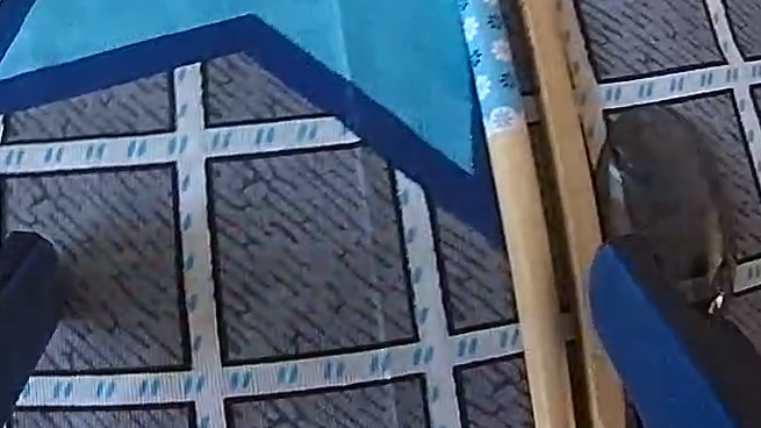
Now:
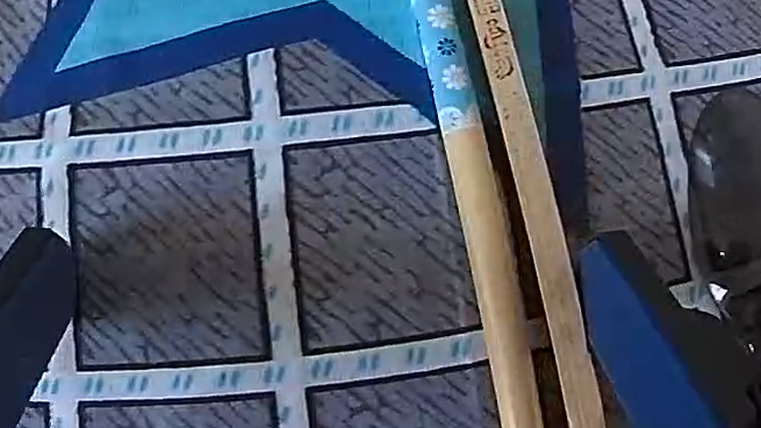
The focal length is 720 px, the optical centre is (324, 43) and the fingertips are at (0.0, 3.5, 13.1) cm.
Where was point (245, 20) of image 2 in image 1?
[176, 34]
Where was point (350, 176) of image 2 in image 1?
[272, 188]
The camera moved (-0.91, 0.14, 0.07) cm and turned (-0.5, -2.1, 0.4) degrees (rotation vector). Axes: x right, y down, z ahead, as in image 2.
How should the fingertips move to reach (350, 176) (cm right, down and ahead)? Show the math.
Match in image 1: (272, 188)
Lens distortion: small
Corrected for the turn = (272, 188) rotated by (0.5, 2.1, -0.4) degrees = (300, 181)
Parallax in x = 300 − 350 = -50 px
Pixels from centre = 300 − 324 = -24 px
Depth = (focal length × move right − pixels from centre × move ahead) ÷ parallax = (720 × (-0.91) − (-24) × 0.07) ÷ (-50) = (-655.2 − (-1.68)) ÷ (-50) = -653.52 ÷ (-50) = 13.1 cm
Right of the camera = (x − centre x) × depth ÷ focal length = (350 − 324) × 13.1 ÷ 720 = 0.5 cm
Down from the camera = (y − centre y) × depth ÷ focal length = (176 − 43) × 13.1 ÷ 720 = 2.4 cm
Offset = (right, down, depth) − fingertips = (0.5, 2.4, 13.1) − (0.0, 3.5, 13.1) = (0.5, -1.1, 0.0) cm
Would closing now pinch that exact spot? yes
